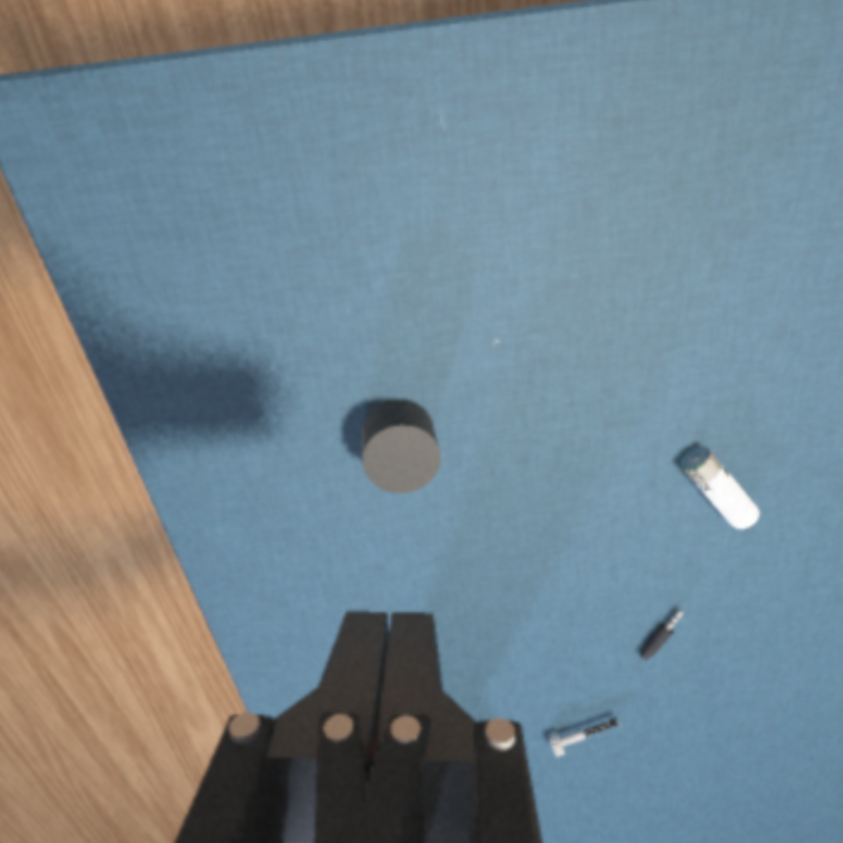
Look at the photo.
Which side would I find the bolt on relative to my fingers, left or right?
I'm going with right.

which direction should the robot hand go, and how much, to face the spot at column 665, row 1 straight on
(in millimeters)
81 millimetres to the right and 142 millimetres up.

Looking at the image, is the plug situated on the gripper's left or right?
I'd say right.

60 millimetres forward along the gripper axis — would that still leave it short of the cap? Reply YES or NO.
YES

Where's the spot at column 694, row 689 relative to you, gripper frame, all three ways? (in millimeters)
Go 173 millimetres to the right, 203 millimetres down and 169 millimetres forward.

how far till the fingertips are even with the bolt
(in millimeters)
152 millimetres.

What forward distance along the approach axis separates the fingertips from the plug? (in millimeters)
Approx. 154 millimetres.

